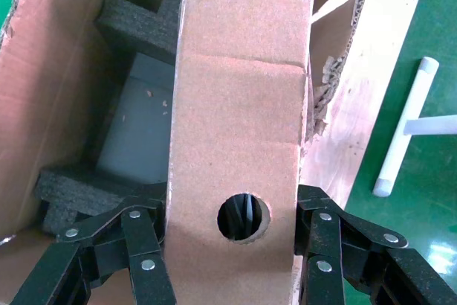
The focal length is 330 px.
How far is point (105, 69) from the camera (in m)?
0.53
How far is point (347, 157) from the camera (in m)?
1.15
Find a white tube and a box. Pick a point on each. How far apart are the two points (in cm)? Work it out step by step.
White tube: pixel (429, 65), depth ≈ 110.6 cm
Box: pixel (50, 76), depth ≈ 38.0 cm
Offset in the image plane ≈ 97.4 cm
Depth offset = 110.6 - 38.0 = 72.6 cm
Total distance = sqrt(offset in the image plane^2 + depth offset^2) = sqrt(97.4^2 + 72.6^2) = 121.5 cm
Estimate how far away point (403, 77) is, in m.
1.13
